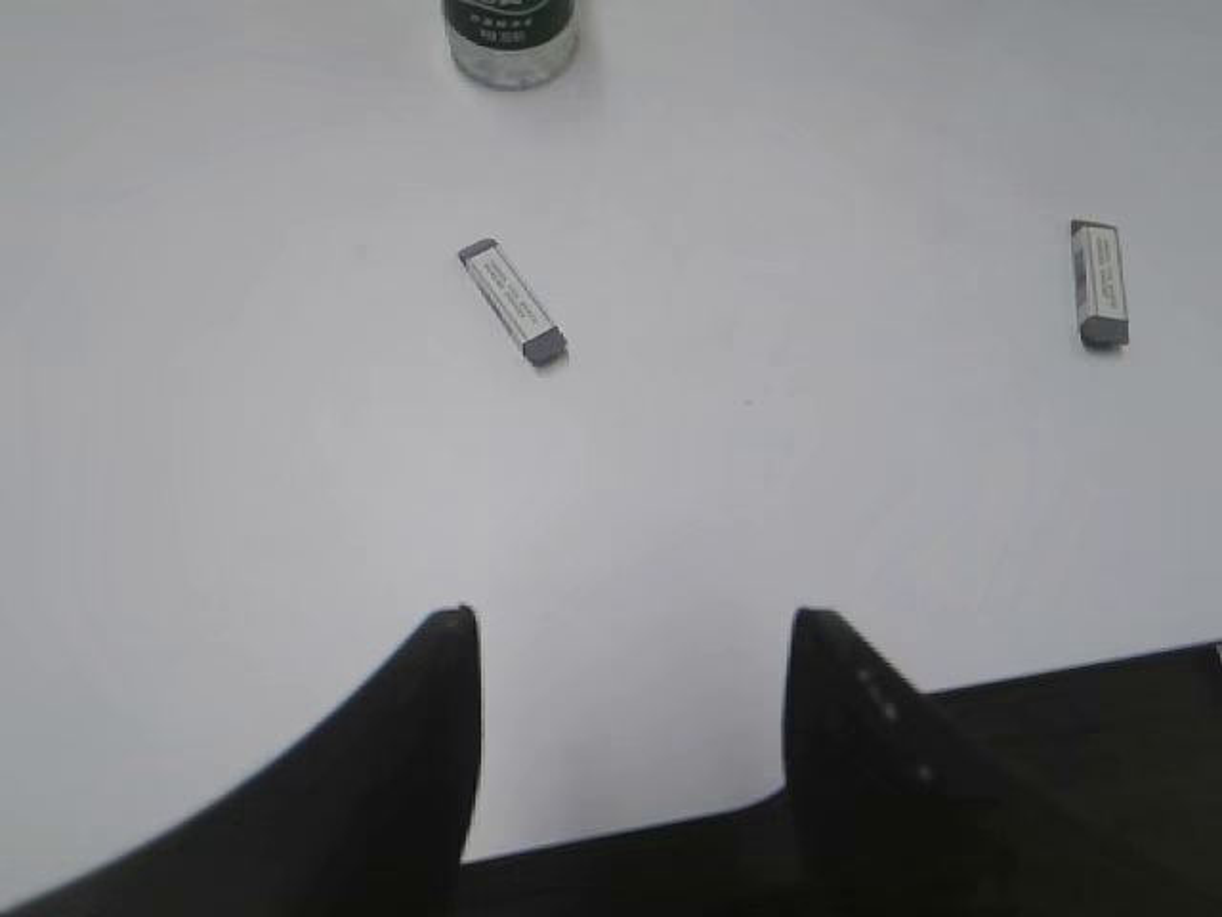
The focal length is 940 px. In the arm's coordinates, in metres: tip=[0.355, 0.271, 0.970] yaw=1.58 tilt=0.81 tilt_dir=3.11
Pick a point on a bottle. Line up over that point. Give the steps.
Bottle: at (506, 42)
Going straight down, the gripper lands at: (590, 788)
Gap right in the image ≈ -0.043 m
Gap up in the image ≈ 0.294 m
Image right, in the arm's axes = (cos(yaw), sin(yaw)) = (cos(1.58), sin(1.58)) = (-0.009, 1.000)
Image up, in the arm's axes = (-sin(yaw), cos(yaw)) = (-1.000, -0.009)
Move = gap right · image right + gap up · image up = -0.043 · (-0.009, 1.000) + 0.294 · (-1.000, -0.009) = (-0.294, -0.046) m
Goal = tip + move = (0.355, 0.271) + (-0.294, -0.046) = (0.061, 0.225) m
Length of the move = √((-0.294)² + (-0.046)²) = 0.298 m
Already lined up (within 0.02 m)? 0.298 ≥ 0.02, so no
